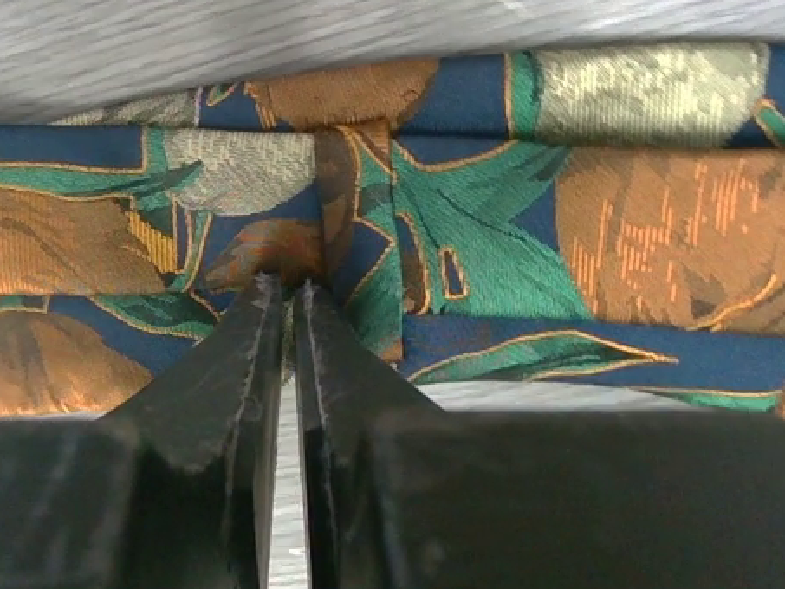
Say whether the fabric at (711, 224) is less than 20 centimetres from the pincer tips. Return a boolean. True
